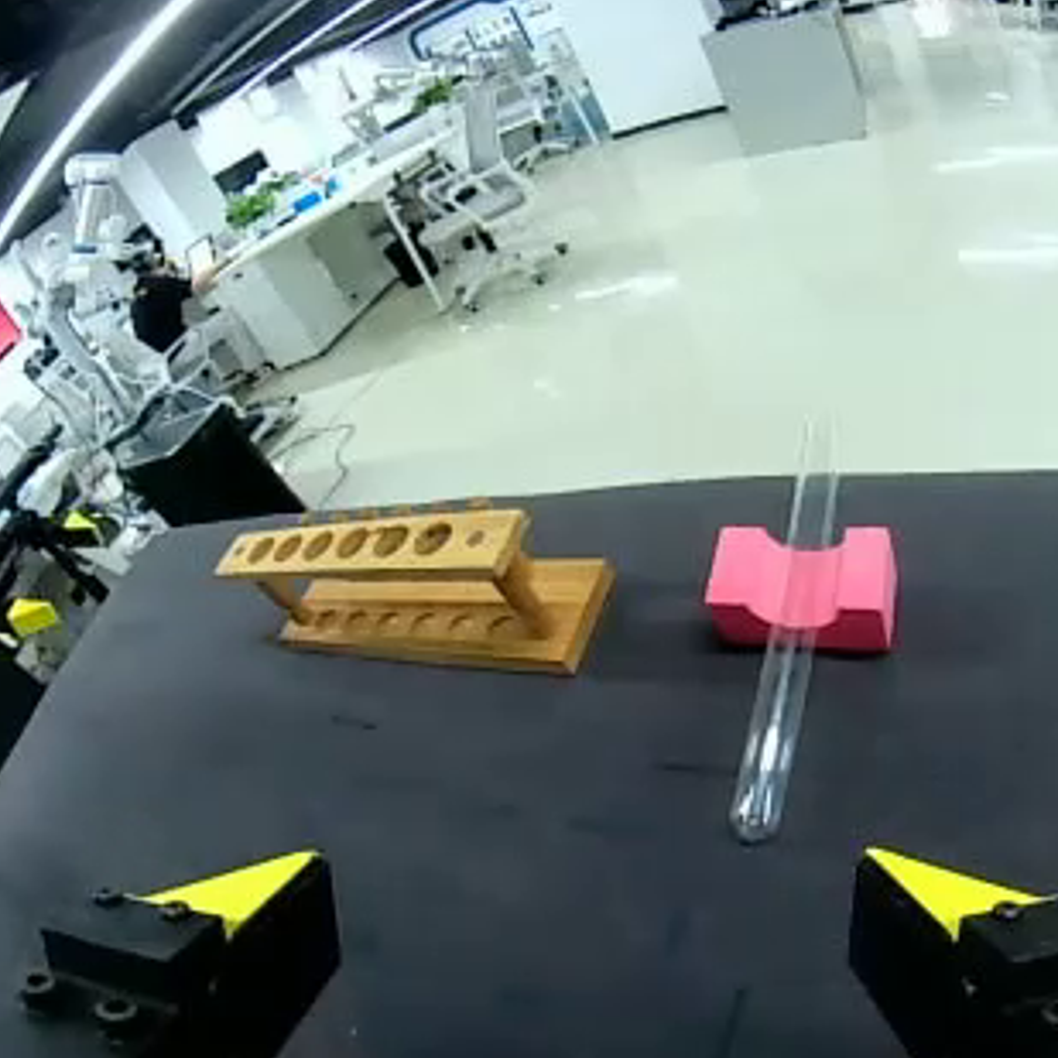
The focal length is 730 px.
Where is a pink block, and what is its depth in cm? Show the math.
Pixel: (844, 583)
Edges: (707, 590), (895, 590)
Size in the image = 895 - 707 = 188 px
Actual size ~ 8.3 cm
Distance = focal length * actual size / size in the image = 730 * 8.3 / 188 = 32.2 cm
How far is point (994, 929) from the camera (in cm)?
6.8
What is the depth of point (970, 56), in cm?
343.6
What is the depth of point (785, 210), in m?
2.609
